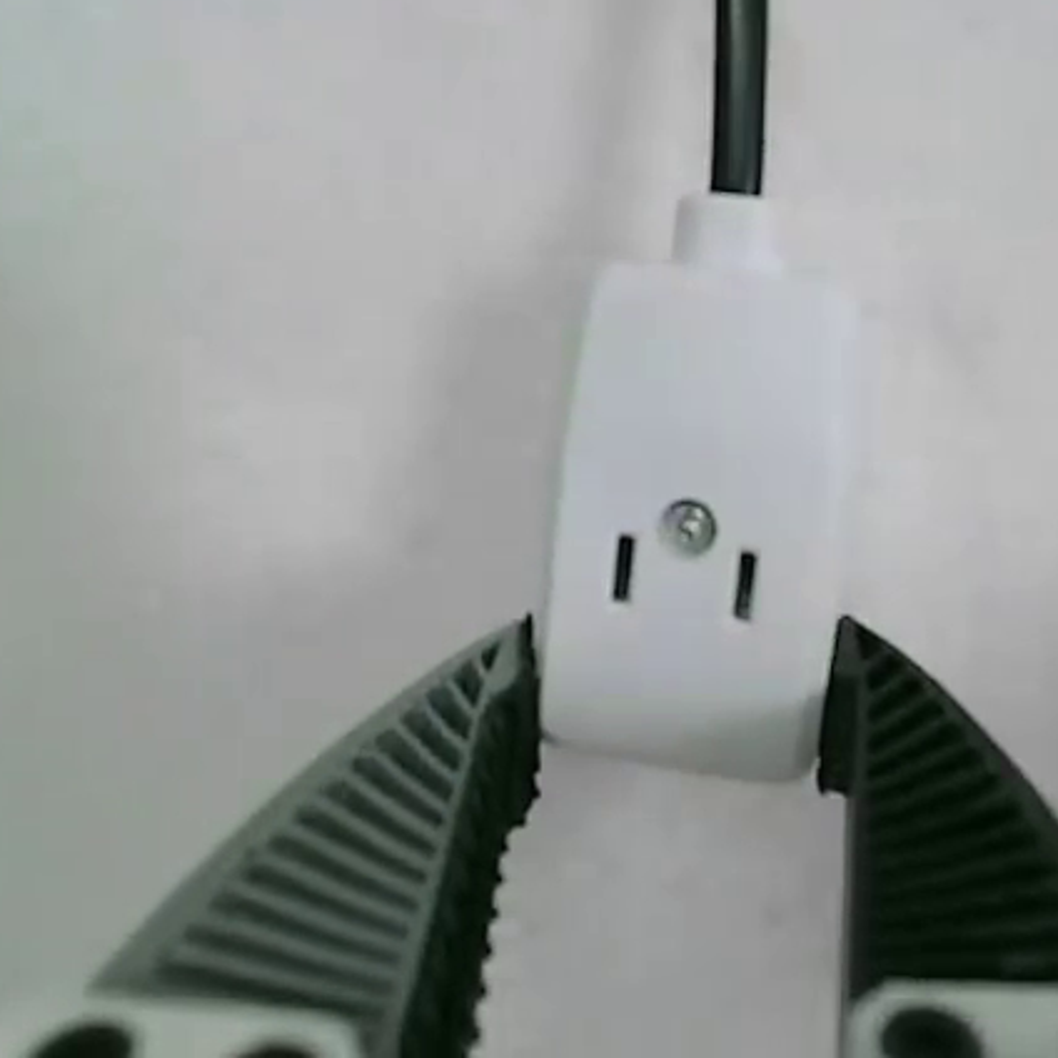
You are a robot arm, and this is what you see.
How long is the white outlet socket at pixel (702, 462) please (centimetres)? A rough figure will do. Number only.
6

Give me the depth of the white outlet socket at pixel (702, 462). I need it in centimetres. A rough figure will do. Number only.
11

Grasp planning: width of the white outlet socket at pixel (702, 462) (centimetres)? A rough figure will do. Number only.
3

